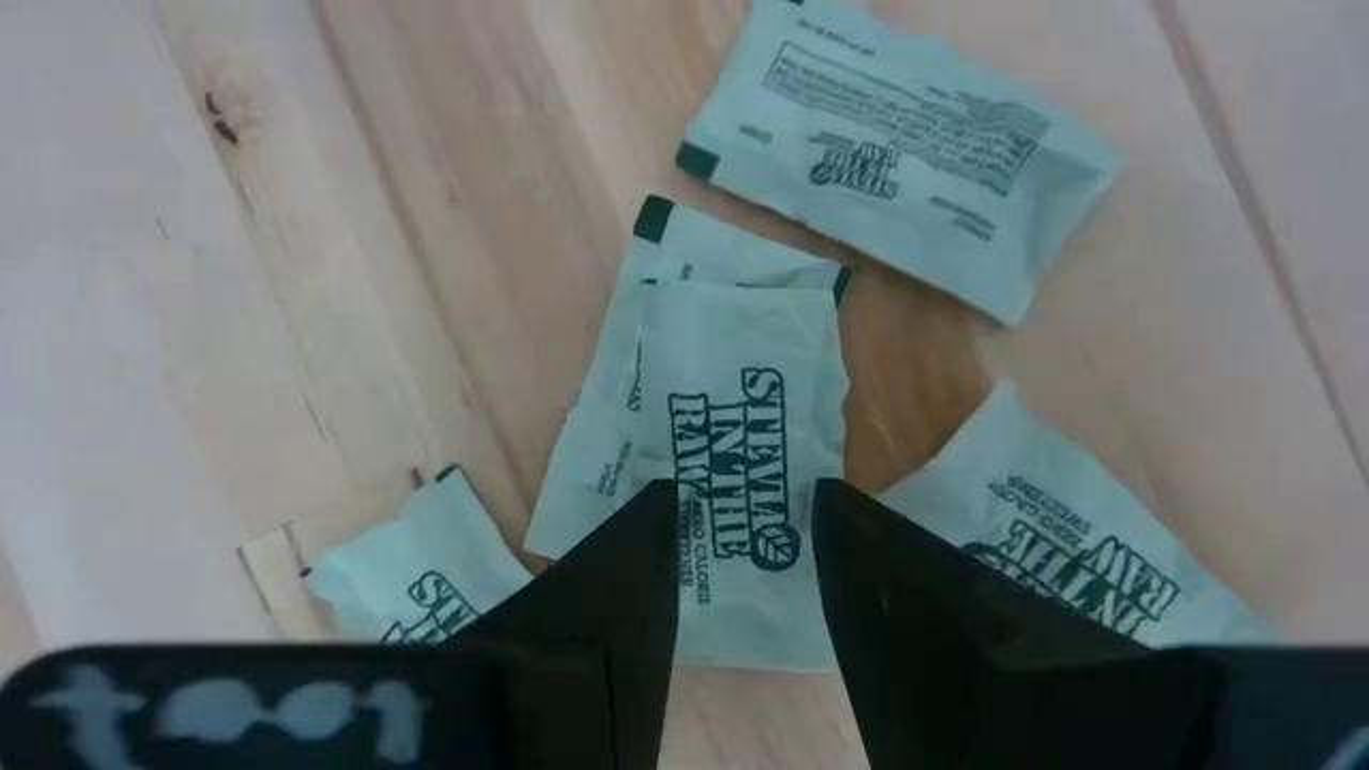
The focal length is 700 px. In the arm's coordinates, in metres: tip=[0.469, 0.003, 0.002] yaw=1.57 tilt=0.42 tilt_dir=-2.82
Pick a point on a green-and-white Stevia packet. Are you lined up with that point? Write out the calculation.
Green-and-white Stevia packet: at (1014, 495)
Going straight down, the gripper lands at: (753, 511)
Gap right in the picture ~ 0.038 m
Gap up in the picture ~ 0.004 m
Picture right, in the arm's axes = (cos(yaw), sin(yaw)) = (cos(1.57), sin(1.57)) = (0.001, 1.000)
Picture up, in the arm's axes = (-sin(yaw), cos(yaw)) = (-1.000, 0.001)
Move = gap right * picture right + gap up * picture up = 0.038 * (0.001, 1.000) + 0.004 * (-1.000, 0.001) = (-0.004, 0.038) m
New position = tip + move = (0.469, 0.003) + (-0.004, 0.038) = (0.465, 0.041) m
Length of the move = sqrt((-0.004)**2 + 0.038**2) = 0.038 m
Lined up (within 0.02 m)? 0.038 >= 0.02, so no
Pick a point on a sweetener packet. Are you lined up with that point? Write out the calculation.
Sweetener packet: at (743, 373)
Going straight down, the gripper lands at: (753, 511)
Gap right in the picture ~ -0.001 m
Gap up in the picture ~ 0.022 m
Picture right, in the arm's axes = (cos(yaw), sin(yaw)) = (cos(1.57), sin(1.57)) = (0.001, 1.000)
Picture up, in the arm's axes = (-sin(yaw), cos(yaw)) = (-1.000, 0.001)
Move = gap right * picture right + gap up * picture up = -0.001 * (0.001, 1.000) + 0.022 * (-1.000, 0.001) = (-0.022, -0.001) m
New position = tip + move = (0.469, 0.003) + (-0.022, -0.001) = (0.447, 0.002) m
Length of the move = sqrt((-0.022)**2 + (-0.001)**2) = 0.022 m
Lined up (within 0.02 m)? 0.022 >= 0.02, so no
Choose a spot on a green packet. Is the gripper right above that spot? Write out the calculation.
Green packet: at (858, 129)
Going straight down, the gripper lands at: (753, 511)
Gap right in the picture ~ 0.016 m
Gap up in the picture ~ 0.058 m
Picture right, in the arm's axes = (cos(yaw), sin(yaw)) = (cos(1.57), sin(1.57)) = (0.001, 1.000)
Picture up, in the arm's axes = (-sin(yaw), cos(yaw)) = (-1.000, 0.001)
Move = gap right * picture right + gap up * picture up = 0.016 * (0.001, 1.000) + 0.058 * (-1.000, 0.001) = (-0.058, 0.016) m
New position = tip + move = (0.469, 0.003) + (-0.058, 0.016) = (0.411, 0.019) m
Length of the move = sqrt((-0.058)**2 + 0.016**2) = 0.060 m
Lined up (within 0.02 m)? 0.060 >= 0.02, so no
